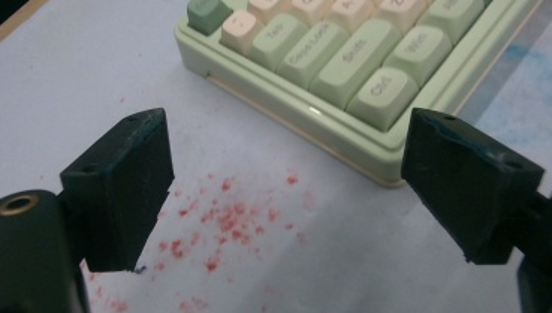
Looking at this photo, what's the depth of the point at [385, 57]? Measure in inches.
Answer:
~5.2 inches.
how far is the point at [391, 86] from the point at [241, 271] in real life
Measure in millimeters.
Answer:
~93 millimeters.
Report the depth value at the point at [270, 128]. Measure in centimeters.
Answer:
~16.3 centimeters.
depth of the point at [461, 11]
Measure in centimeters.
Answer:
~12.4 centimeters.
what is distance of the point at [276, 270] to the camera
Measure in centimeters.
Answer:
~12.9 centimeters.
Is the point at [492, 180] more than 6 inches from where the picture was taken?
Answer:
No.
